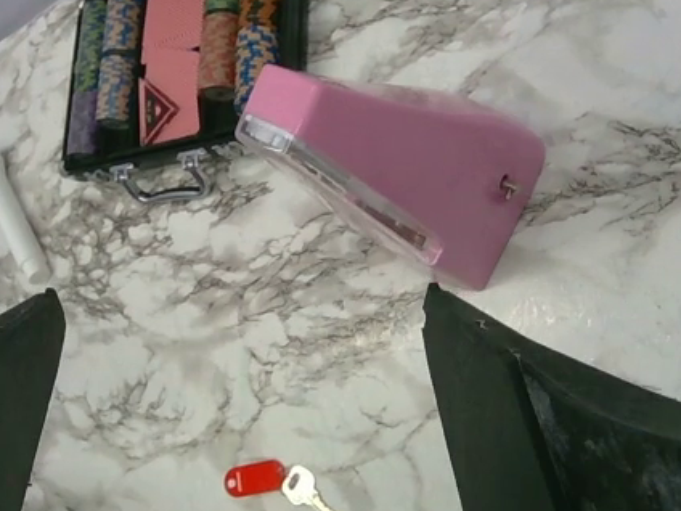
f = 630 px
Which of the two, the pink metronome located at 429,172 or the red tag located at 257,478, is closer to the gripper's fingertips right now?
pink metronome
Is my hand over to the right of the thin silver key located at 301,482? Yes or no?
No
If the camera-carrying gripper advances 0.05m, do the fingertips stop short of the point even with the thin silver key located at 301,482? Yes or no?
Yes
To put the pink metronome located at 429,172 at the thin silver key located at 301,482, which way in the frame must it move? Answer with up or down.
down
